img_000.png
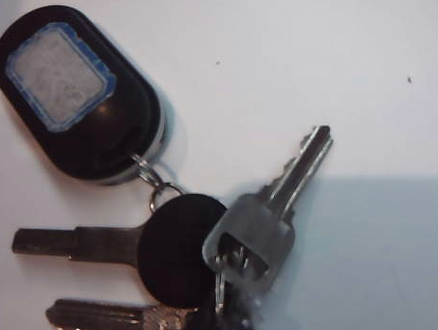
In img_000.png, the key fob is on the left.
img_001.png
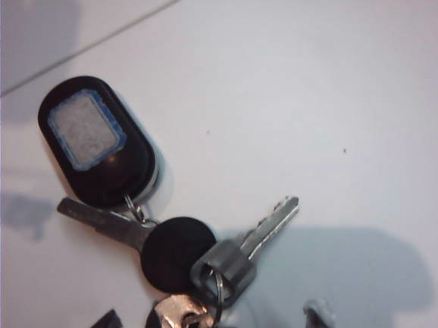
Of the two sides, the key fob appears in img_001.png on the left.
